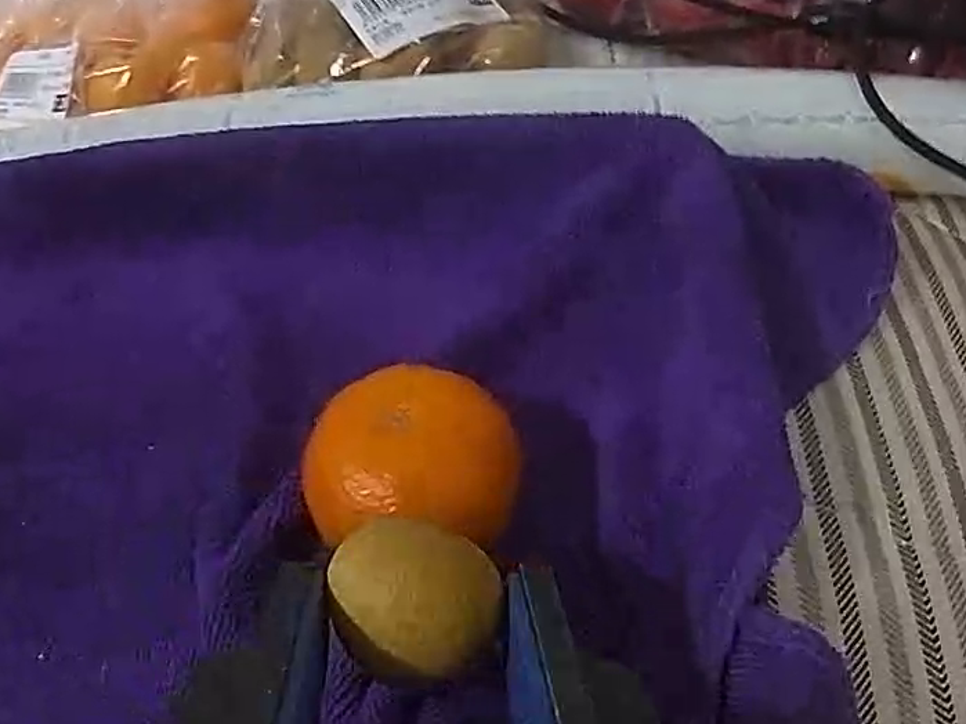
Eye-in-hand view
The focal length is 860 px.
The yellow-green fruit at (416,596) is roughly 2 cm across.
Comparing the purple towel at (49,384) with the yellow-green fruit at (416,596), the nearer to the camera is the yellow-green fruit.
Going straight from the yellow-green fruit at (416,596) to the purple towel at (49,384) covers 14 cm.
